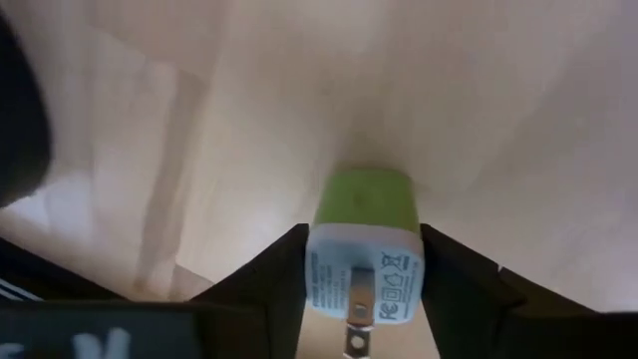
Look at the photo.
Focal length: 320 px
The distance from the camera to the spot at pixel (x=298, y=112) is 0.102 m.
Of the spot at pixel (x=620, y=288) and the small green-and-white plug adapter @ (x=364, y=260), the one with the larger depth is the spot at pixel (x=620, y=288).
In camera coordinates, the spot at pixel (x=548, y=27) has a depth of 0.077 m.
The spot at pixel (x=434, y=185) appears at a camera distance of 0.105 m.
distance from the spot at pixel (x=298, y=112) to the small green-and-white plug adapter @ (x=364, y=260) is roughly 0.050 m
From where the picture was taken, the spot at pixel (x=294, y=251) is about 0.081 m away.
